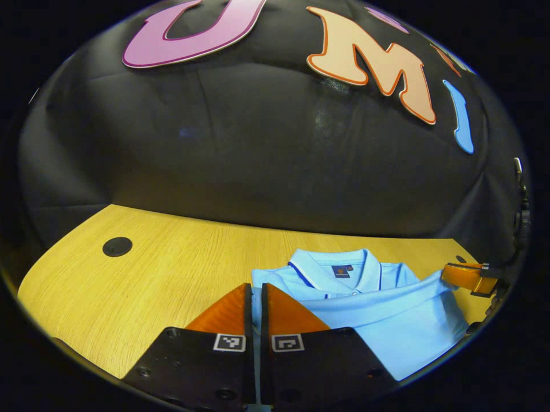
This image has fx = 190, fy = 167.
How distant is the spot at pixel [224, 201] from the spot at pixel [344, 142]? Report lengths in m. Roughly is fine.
Somewhere around 0.24m.
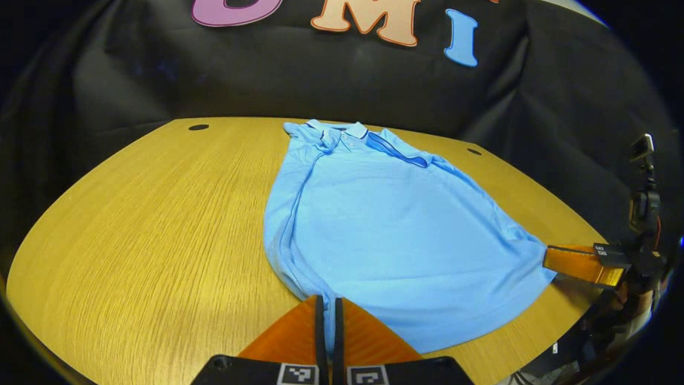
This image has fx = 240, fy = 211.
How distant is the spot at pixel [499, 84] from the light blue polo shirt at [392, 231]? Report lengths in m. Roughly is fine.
Somewhere around 0.93m.
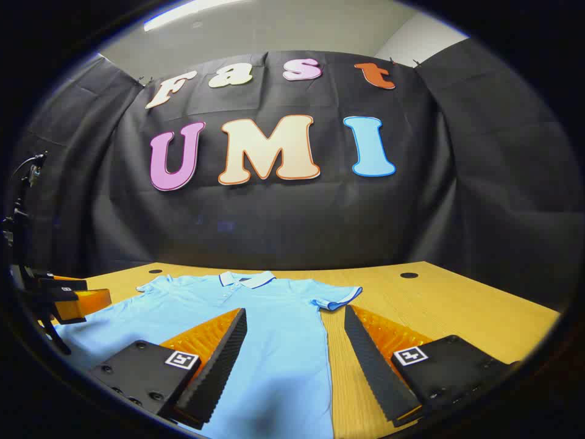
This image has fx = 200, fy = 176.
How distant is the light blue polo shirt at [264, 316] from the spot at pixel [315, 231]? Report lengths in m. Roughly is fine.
Somewhere around 0.41m.
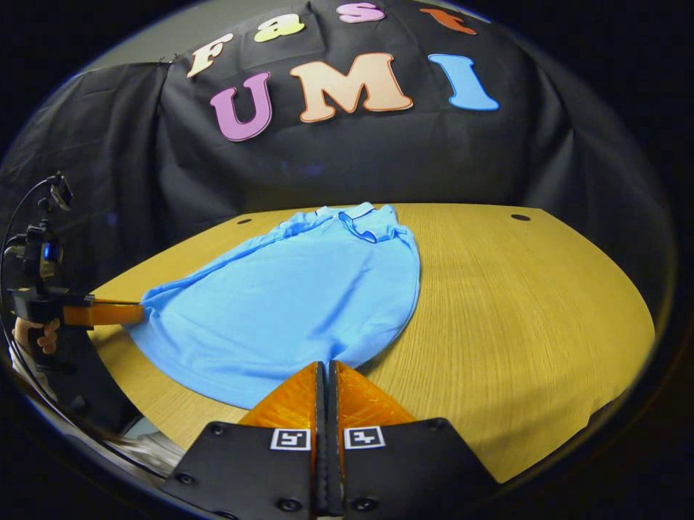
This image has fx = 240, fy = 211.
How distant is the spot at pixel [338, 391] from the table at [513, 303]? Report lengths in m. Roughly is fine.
Somewhere around 0.24m.
